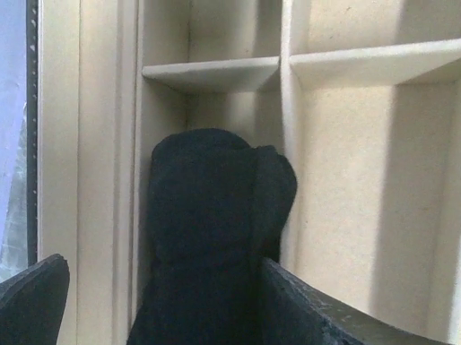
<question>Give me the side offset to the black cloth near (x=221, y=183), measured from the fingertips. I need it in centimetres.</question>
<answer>2.1 centimetres to the right or so.</answer>
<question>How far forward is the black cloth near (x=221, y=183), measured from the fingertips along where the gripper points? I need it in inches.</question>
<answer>I'd say 0.5 inches.</answer>
